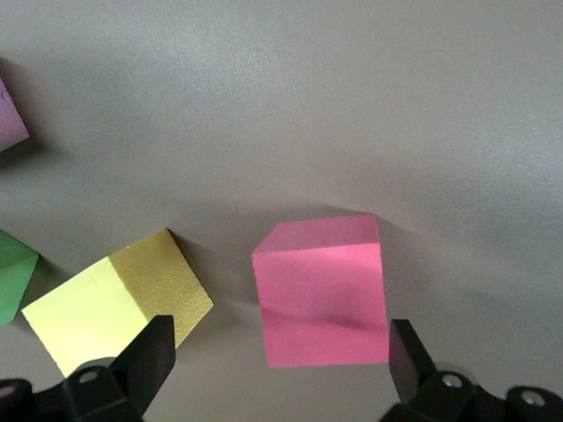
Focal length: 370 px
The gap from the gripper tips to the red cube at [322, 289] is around 3 cm.
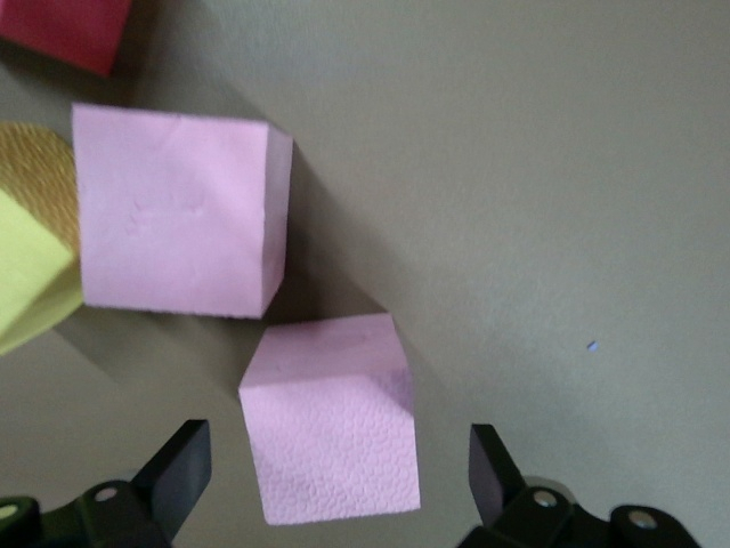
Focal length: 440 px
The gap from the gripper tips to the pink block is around 2 cm.
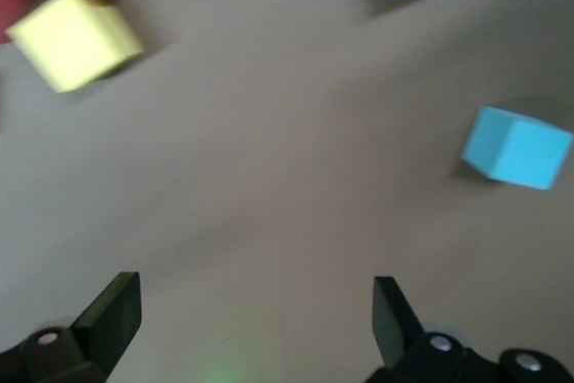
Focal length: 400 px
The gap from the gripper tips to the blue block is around 31 cm.
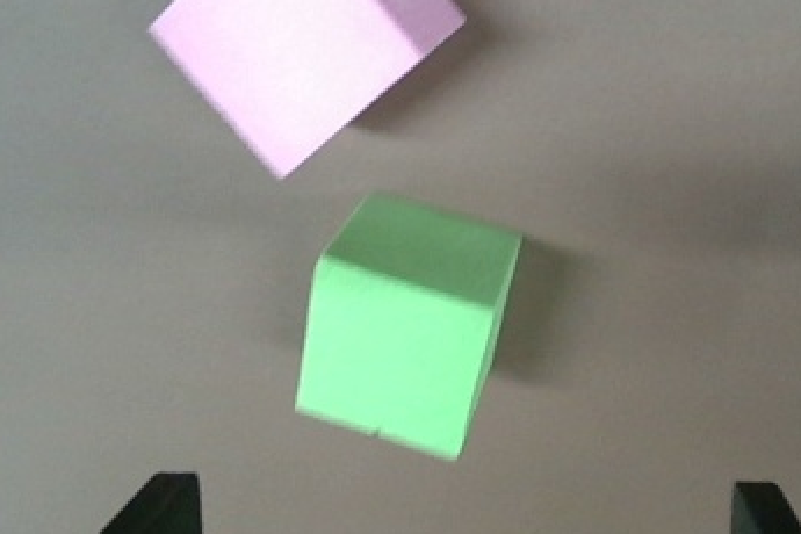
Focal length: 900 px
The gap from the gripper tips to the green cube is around 13 cm.
